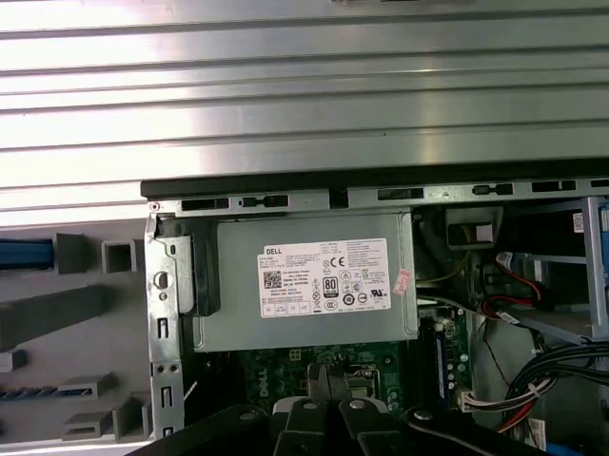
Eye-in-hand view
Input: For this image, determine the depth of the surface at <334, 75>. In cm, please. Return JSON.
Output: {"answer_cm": 38.6}
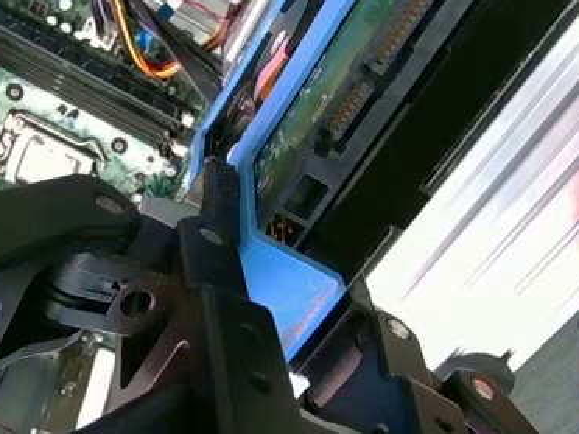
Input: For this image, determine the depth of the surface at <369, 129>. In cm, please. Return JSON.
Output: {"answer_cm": 13.9}
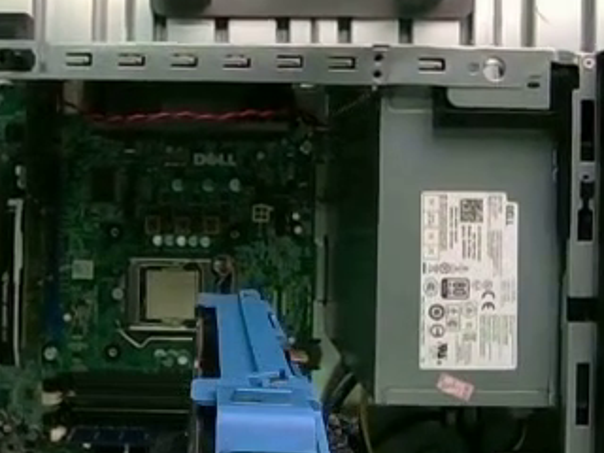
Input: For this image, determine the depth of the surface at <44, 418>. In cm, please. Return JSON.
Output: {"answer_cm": 44.2}
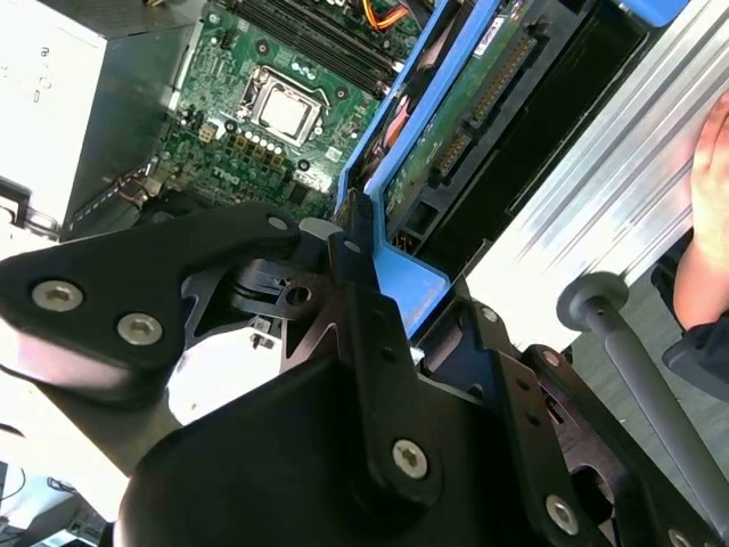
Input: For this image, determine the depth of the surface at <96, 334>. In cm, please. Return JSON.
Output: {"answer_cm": 6.5}
